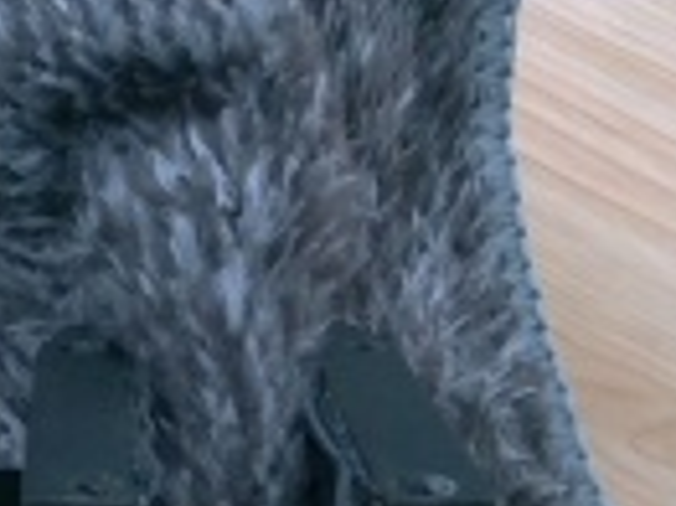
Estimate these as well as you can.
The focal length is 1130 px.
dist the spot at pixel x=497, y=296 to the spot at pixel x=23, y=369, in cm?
5.7 cm

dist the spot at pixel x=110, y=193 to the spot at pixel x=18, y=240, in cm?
1.1 cm

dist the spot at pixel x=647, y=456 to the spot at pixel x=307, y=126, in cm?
18.6 cm

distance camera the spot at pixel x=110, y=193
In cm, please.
9.3 cm

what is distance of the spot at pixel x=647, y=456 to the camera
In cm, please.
26.1 cm

